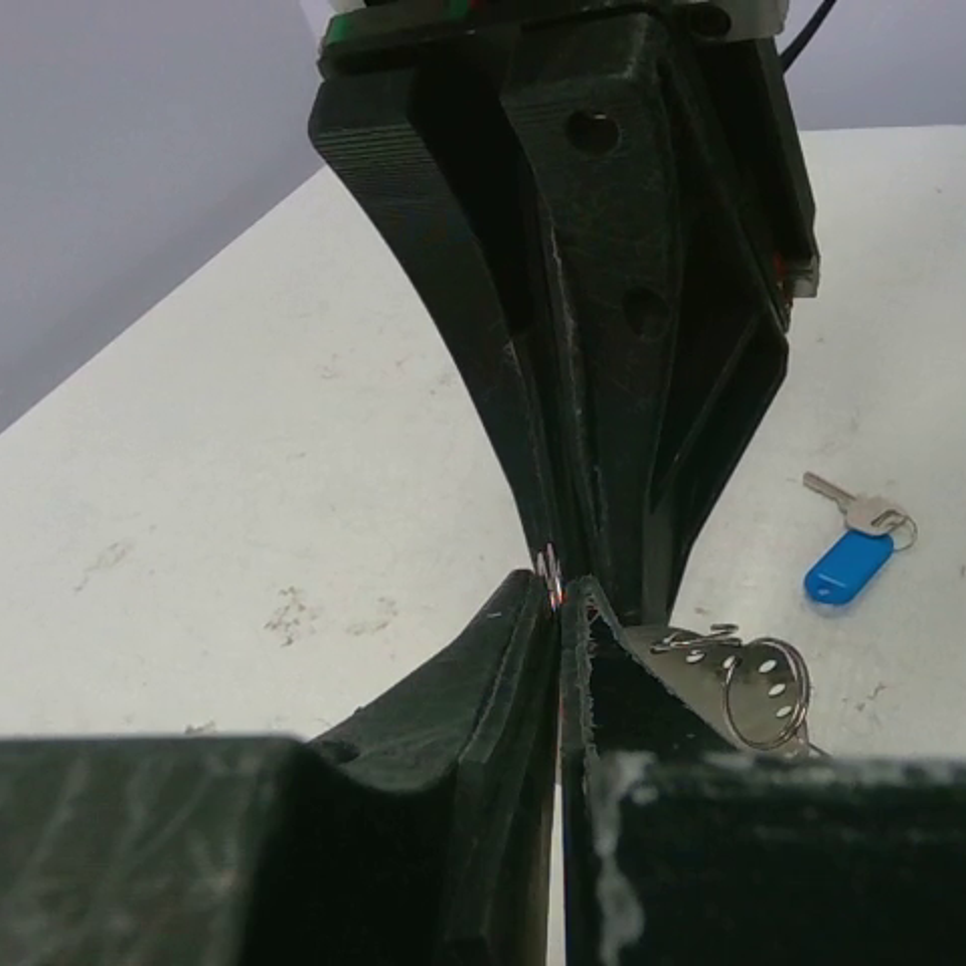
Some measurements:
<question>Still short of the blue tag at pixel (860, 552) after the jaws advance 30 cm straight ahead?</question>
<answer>No.</answer>
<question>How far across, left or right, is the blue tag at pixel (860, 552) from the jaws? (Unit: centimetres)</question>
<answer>Maybe 12.0 cm right.</answer>
